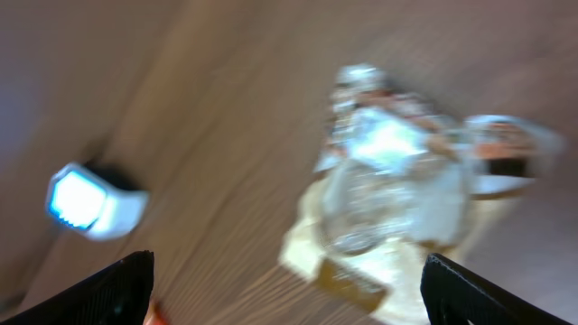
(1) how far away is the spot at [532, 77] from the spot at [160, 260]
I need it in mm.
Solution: 552
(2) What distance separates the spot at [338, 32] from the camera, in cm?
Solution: 31.6
